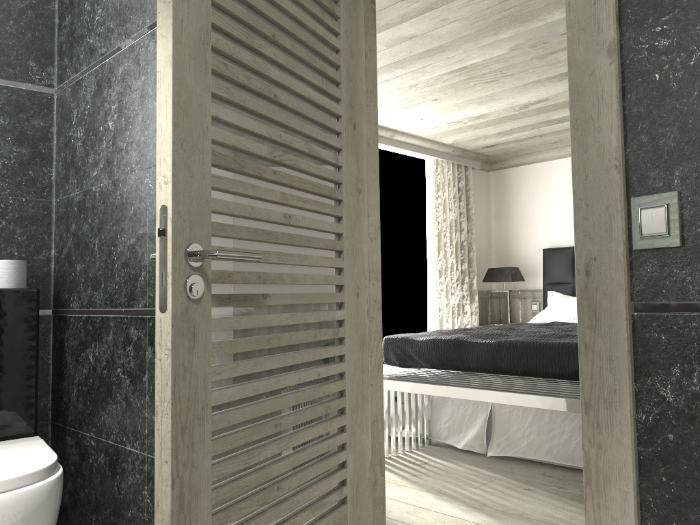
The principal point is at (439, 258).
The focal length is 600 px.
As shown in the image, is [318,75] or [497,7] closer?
[318,75]

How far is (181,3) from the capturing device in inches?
61.0

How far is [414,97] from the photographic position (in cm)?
509

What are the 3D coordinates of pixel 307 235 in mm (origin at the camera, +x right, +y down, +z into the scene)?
(-462, -79, 2098)

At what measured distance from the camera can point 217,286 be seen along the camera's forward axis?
65.3 inches

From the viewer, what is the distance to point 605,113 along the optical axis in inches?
60.2

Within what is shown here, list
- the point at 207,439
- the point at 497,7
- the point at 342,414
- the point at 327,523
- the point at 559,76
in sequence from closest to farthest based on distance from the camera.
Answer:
the point at 207,439 < the point at 327,523 < the point at 342,414 < the point at 497,7 < the point at 559,76

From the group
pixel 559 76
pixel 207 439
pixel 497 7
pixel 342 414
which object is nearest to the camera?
pixel 207 439

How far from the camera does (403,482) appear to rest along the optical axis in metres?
3.55

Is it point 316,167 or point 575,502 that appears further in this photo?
point 575,502

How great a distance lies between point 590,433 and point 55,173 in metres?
2.90

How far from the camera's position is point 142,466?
229 cm

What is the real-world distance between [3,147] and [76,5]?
772mm

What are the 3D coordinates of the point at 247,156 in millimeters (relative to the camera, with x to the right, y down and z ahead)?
(-581, -306, 1804)

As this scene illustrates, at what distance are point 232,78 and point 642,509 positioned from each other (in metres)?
1.59

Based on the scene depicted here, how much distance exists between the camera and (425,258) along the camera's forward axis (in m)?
6.92

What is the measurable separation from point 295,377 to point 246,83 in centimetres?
93

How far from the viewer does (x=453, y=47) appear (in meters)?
4.08

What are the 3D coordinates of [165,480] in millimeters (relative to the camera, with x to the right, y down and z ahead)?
(-668, 542, 1452)

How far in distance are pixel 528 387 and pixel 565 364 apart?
0.42 m

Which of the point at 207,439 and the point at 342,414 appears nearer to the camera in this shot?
the point at 207,439

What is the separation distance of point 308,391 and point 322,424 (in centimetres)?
16

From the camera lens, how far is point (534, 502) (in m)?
3.16
